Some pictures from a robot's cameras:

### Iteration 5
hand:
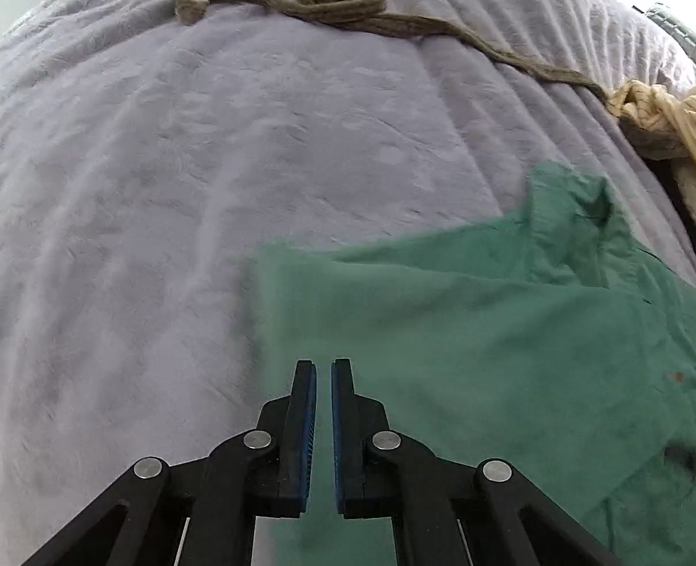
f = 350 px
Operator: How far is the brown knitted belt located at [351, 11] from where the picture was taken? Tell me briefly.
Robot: Looks like 37.7 cm.

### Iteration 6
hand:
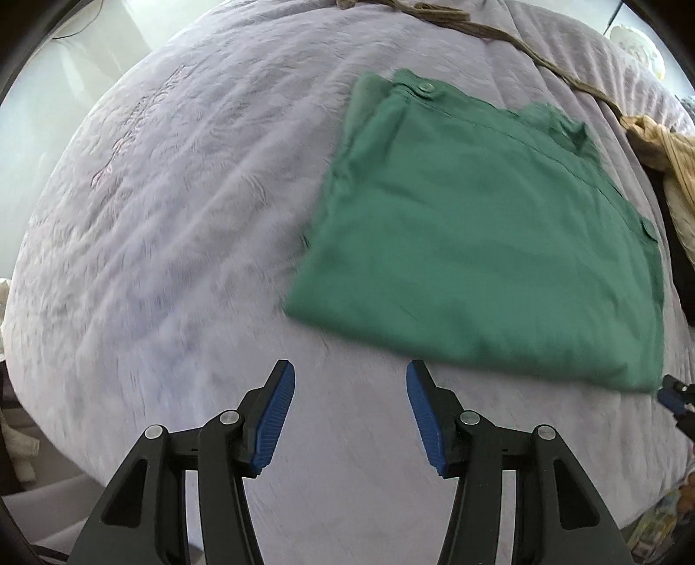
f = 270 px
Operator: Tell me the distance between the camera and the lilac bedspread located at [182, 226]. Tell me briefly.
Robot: Close to 19.8 cm.
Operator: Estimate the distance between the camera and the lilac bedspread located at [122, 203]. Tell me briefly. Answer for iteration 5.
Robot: 19.4 cm.
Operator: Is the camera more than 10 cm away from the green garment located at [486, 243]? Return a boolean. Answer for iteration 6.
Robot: True
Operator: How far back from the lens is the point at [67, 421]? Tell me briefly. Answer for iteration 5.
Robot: About 13.2 cm.
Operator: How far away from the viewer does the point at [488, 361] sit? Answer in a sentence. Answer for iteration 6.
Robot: I'd estimate 16.6 cm.
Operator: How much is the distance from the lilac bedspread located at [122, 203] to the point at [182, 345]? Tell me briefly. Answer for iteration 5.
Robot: Roughly 10.8 cm in a straight line.
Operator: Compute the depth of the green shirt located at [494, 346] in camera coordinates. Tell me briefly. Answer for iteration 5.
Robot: About 20.5 cm from the camera.
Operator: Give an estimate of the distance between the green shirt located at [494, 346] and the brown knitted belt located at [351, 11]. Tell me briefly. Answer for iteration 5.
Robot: Roughly 44.9 cm in a straight line.
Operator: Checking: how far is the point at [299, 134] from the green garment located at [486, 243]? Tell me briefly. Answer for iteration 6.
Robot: Roughly 19.1 cm in a straight line.
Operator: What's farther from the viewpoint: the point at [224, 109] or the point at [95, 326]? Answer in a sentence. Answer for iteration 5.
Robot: The point at [224, 109], it's more distant.
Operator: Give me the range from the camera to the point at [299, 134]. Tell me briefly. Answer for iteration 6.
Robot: Estimated at 21.7 cm.
